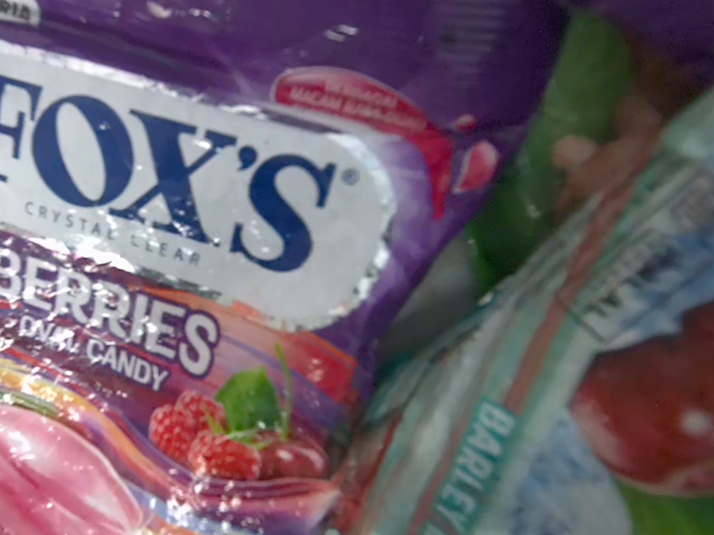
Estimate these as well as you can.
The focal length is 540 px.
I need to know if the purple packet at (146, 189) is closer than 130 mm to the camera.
yes
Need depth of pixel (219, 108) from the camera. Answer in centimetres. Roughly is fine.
about 10 cm
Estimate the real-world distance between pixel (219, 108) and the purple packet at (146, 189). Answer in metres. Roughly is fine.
about 0.02 m
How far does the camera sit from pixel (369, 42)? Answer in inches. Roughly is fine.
about 4 in
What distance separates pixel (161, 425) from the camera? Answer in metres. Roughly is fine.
about 0.11 m
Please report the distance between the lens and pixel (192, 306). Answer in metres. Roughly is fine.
about 0.10 m
